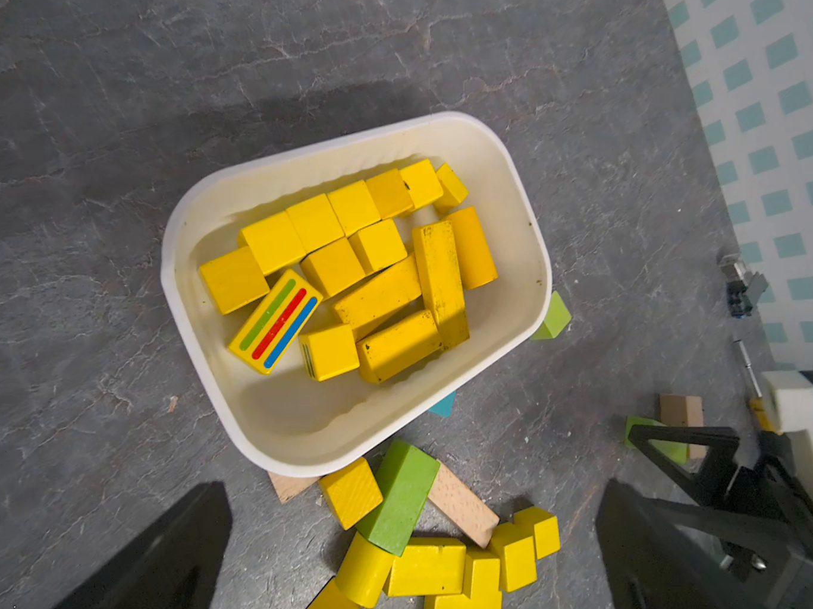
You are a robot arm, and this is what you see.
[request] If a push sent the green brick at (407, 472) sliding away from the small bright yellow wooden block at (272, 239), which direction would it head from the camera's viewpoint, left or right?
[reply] right
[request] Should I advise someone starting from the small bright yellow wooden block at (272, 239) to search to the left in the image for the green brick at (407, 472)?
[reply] no
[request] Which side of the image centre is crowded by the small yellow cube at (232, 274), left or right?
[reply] left
